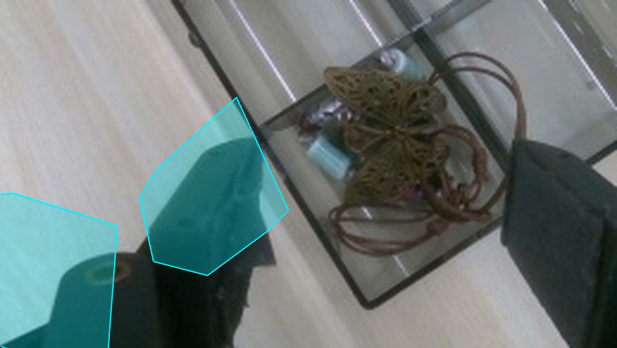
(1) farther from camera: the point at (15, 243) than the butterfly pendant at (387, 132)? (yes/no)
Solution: yes
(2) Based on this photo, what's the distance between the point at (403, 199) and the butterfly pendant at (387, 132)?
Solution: 2.4 cm
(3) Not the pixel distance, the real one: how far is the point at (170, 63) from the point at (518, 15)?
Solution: 13.1 cm
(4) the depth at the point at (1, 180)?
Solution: 19.9 cm
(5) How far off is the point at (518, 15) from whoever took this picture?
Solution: 18.4 cm
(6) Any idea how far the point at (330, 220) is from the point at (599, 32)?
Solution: 12.0 cm
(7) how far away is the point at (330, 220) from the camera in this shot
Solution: 18.3 cm
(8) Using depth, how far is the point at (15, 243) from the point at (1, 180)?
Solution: 2.5 cm
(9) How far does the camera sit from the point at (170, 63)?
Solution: 19.5 cm
